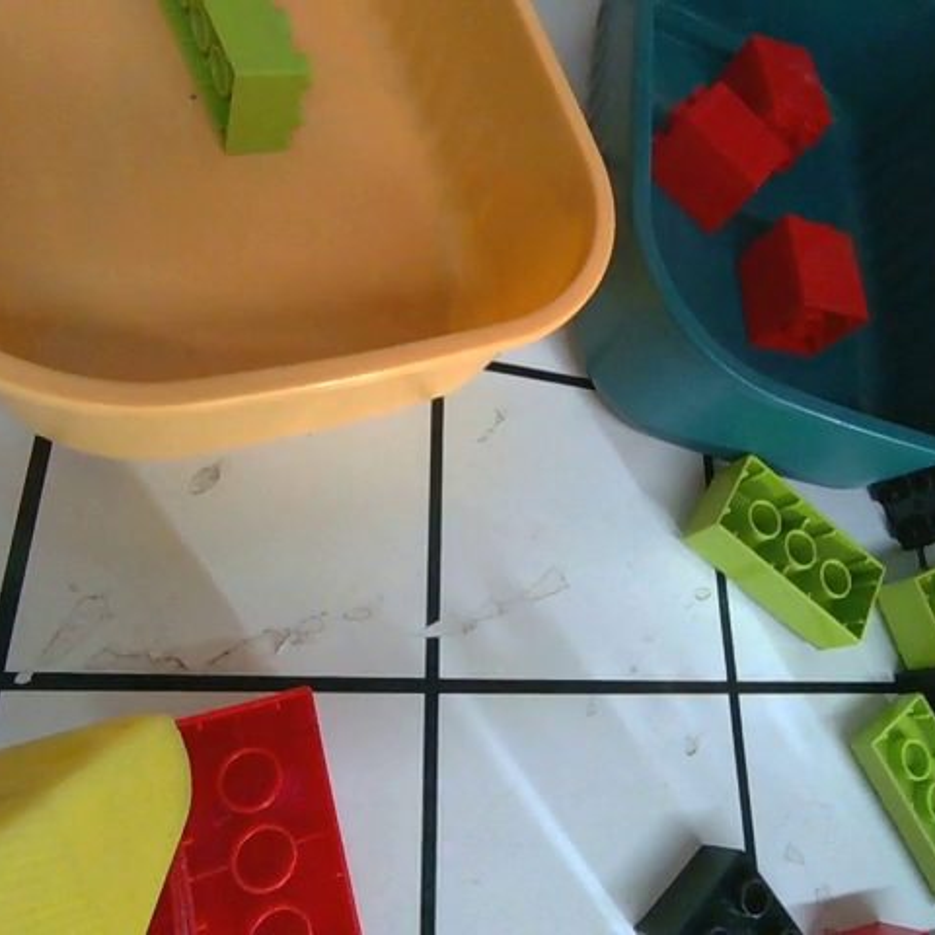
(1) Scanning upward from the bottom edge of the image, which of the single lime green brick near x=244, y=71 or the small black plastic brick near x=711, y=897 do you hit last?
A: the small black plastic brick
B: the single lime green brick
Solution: B
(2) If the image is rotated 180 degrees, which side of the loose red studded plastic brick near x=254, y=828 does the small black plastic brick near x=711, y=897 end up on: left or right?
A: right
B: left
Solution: B
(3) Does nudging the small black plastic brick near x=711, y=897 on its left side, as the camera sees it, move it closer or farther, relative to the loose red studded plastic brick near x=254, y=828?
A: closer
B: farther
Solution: B
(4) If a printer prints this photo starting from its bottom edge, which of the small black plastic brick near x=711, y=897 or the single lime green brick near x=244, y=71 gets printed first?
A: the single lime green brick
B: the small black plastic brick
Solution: B
